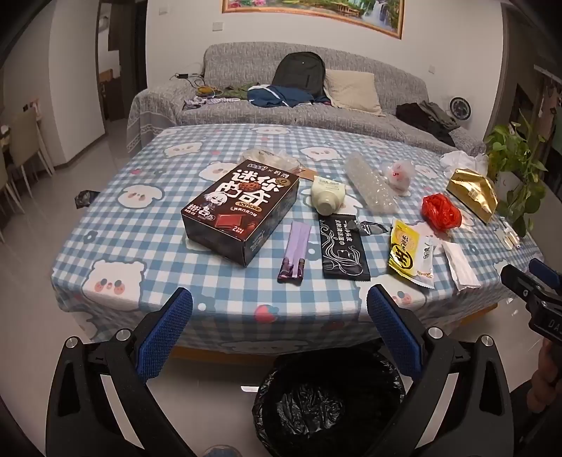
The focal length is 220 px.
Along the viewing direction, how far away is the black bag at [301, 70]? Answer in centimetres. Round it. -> About 122 centimetres.
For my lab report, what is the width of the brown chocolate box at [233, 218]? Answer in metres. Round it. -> My estimate is 0.10 metres.
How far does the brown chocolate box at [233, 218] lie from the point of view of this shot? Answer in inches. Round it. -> I'd estimate 9 inches.
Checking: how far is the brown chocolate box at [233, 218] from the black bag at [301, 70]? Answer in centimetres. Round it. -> Straight line: 151 centimetres.
